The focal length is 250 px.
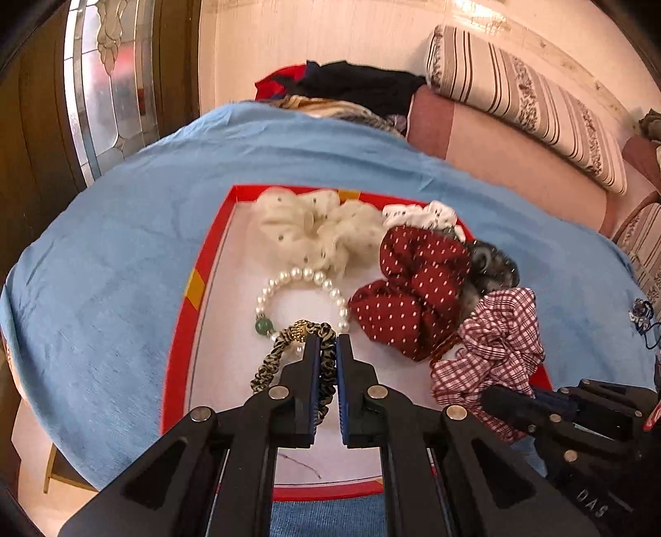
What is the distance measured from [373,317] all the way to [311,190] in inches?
6.28

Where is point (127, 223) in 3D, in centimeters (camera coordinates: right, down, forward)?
(-23.6, -6.2, 22.5)

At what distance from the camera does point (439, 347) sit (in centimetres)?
15.8

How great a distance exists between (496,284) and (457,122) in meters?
0.536

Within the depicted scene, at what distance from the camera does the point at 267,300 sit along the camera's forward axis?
179 mm

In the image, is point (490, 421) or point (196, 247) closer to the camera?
point (490, 421)

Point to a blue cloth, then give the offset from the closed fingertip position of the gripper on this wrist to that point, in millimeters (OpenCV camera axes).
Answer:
(123, 256), offset (-204, -54, 62)

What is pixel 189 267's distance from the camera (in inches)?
7.86

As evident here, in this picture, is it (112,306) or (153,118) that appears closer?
(112,306)

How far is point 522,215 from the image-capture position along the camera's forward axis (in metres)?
0.377

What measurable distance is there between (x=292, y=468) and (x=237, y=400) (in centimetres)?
5.2

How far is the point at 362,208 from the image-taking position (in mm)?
236

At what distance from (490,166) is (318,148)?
446 mm

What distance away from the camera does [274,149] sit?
15.52 inches

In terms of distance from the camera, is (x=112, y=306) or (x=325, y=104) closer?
(x=112, y=306)

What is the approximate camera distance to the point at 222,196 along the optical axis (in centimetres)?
28.0

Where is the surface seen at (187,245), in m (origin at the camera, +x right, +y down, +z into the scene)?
(-0.136, -0.030, 0.217)

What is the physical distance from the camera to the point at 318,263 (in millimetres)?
195
